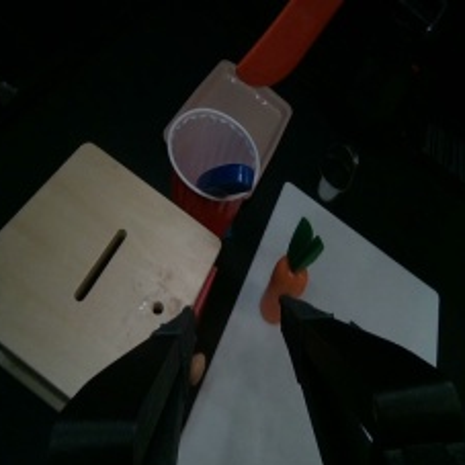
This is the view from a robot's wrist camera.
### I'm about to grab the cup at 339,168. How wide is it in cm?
4.9

